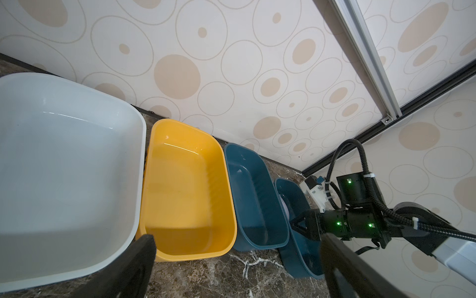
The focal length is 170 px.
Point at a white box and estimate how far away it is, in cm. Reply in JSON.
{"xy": [64, 155], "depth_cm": 25.1}
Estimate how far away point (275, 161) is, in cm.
77.0
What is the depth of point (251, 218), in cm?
42.7
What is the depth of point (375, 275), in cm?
6.4
